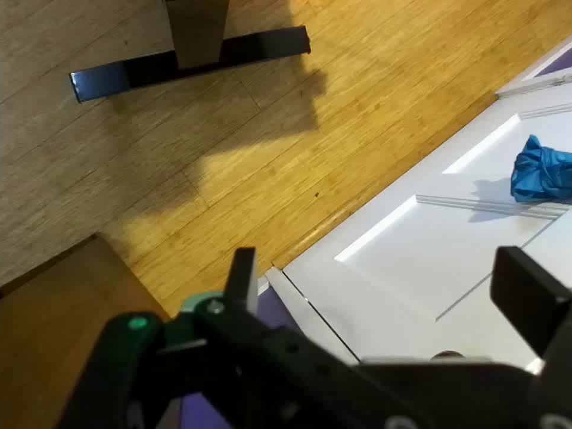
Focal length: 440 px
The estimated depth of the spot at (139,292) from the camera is 46 in.
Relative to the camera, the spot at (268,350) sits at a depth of 4 in.
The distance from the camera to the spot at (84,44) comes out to 46 in.
